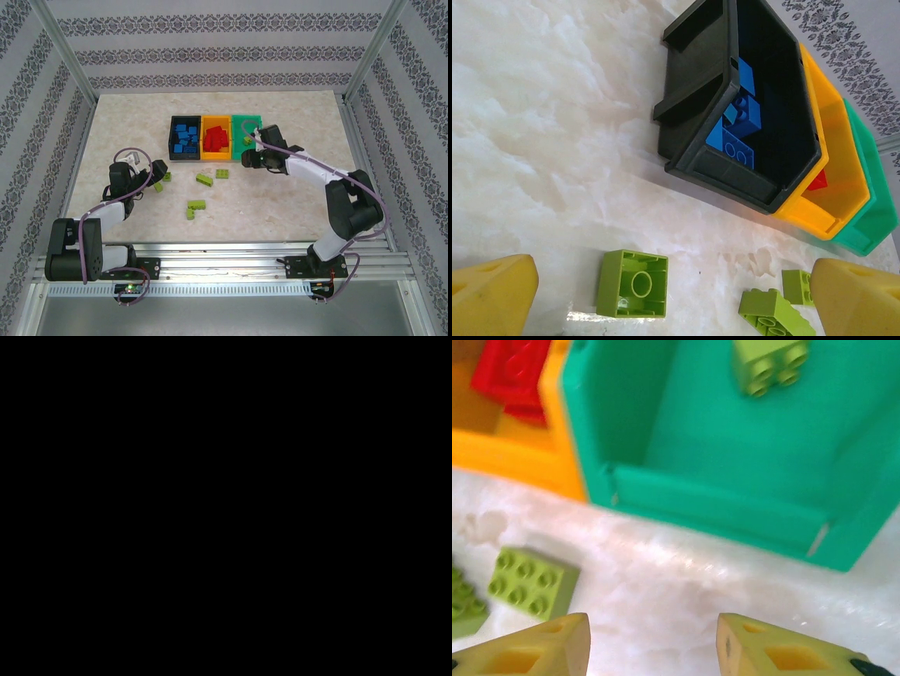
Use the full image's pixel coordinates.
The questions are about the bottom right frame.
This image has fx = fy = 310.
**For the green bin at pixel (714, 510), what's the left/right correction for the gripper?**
1.0 in to the right.

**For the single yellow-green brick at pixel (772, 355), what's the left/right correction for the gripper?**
2.2 in to the right.

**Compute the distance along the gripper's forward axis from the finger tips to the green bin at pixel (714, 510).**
1.9 in.

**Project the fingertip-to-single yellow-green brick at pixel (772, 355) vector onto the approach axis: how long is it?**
3.4 in.

